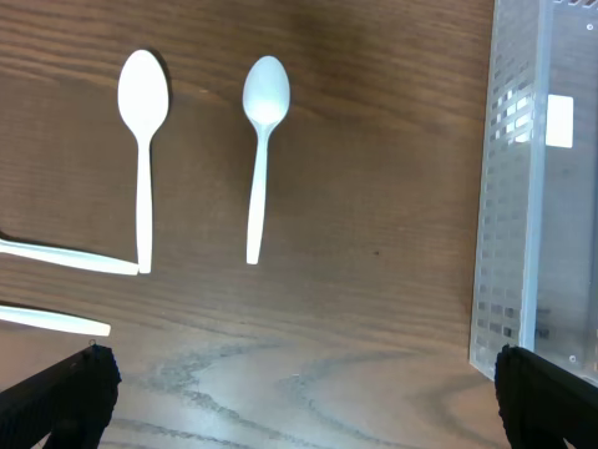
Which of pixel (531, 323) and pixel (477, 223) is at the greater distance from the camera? pixel (477, 223)
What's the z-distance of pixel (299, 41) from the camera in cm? approximately 33.4 centimetres
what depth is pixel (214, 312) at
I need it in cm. approximately 31.3 centimetres
